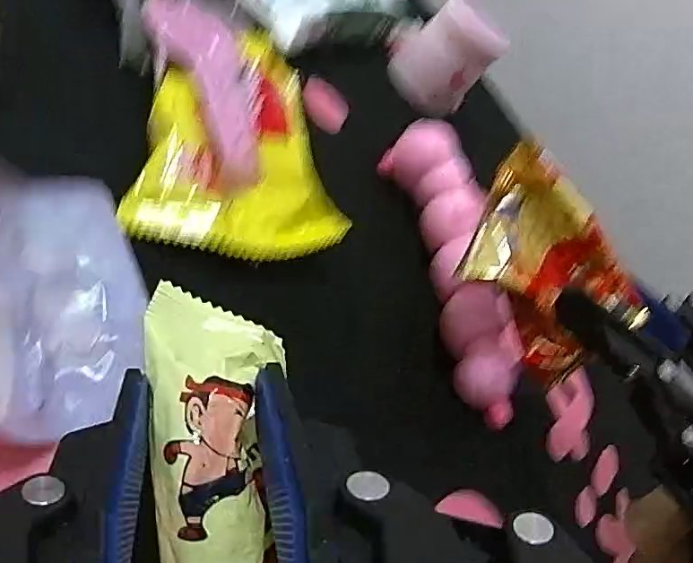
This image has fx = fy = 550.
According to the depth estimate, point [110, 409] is 13.4 centimeters from the camera.
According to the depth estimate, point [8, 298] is 12.7 centimeters from the camera.
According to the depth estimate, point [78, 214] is 14.9 centimeters from the camera.
